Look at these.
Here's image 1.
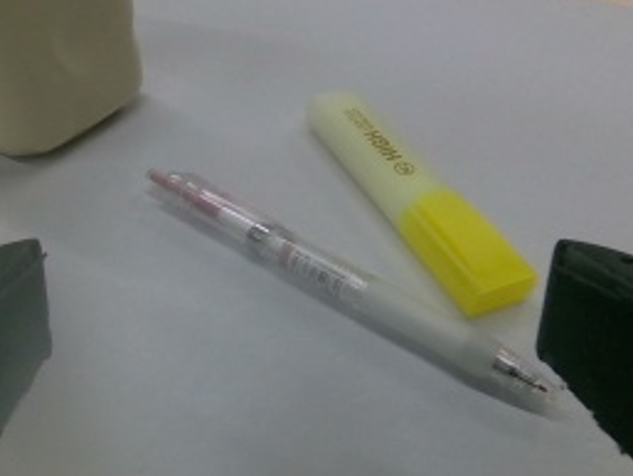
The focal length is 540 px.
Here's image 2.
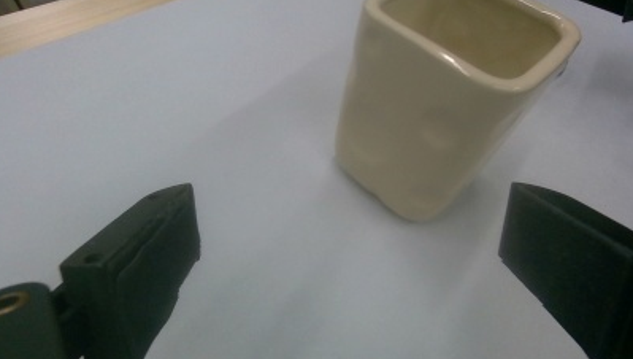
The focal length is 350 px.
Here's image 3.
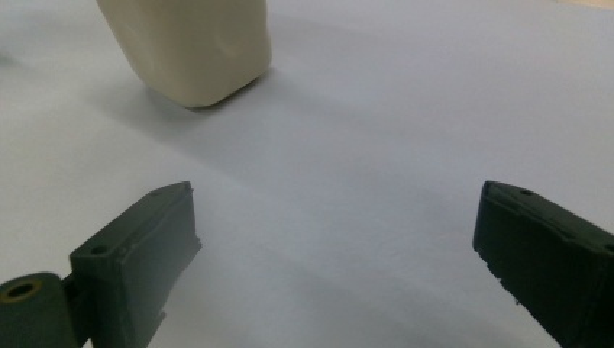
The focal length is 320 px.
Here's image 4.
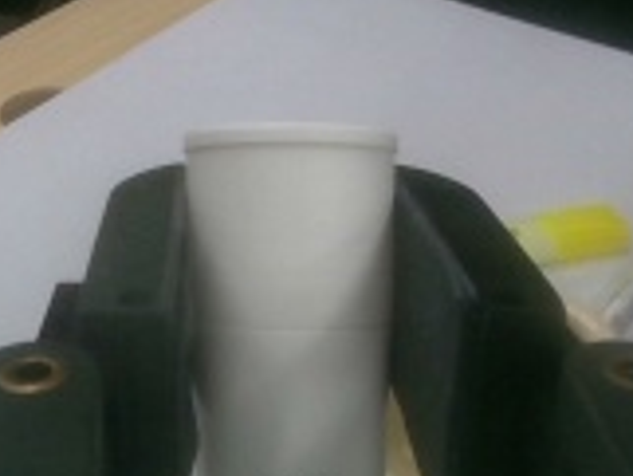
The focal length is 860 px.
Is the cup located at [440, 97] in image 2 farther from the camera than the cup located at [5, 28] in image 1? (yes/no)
no

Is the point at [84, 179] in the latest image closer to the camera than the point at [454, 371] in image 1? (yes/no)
no

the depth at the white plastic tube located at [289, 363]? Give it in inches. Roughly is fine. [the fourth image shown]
3 inches

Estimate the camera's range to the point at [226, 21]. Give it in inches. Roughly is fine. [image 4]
21 inches

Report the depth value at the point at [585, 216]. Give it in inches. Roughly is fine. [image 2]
3 inches

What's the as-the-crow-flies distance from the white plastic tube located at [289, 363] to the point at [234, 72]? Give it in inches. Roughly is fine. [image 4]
17 inches

